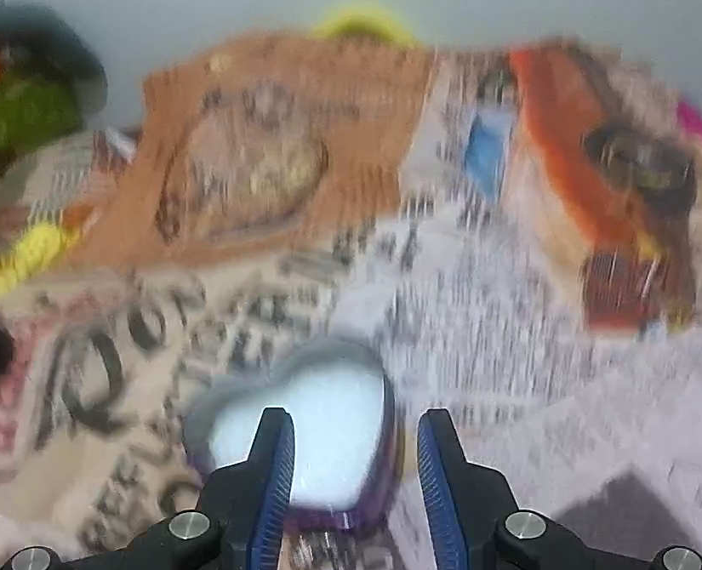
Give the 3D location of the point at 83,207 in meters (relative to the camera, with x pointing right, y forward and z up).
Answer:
(-0.508, 0.903, 0.151)

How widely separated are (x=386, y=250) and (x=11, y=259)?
0.51 meters

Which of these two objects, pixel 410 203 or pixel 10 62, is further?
pixel 10 62

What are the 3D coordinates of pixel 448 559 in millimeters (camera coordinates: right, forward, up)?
(16, 75, -44)

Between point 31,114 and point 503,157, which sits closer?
point 503,157

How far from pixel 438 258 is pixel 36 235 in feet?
1.82

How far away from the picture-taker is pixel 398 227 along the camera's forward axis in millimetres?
422

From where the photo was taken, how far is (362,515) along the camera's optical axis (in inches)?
7.70

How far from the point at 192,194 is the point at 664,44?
128.2cm

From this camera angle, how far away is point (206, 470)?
0.22 metres

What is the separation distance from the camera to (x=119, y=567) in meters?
0.07

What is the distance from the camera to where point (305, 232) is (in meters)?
0.50

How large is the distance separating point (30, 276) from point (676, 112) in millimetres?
827

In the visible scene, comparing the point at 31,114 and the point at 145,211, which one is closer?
the point at 145,211

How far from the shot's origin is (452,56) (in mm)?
752

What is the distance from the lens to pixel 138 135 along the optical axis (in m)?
0.98

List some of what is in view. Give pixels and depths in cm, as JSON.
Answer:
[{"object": "box", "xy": [315, 424], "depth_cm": 22.6}]

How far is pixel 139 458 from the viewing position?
241 mm
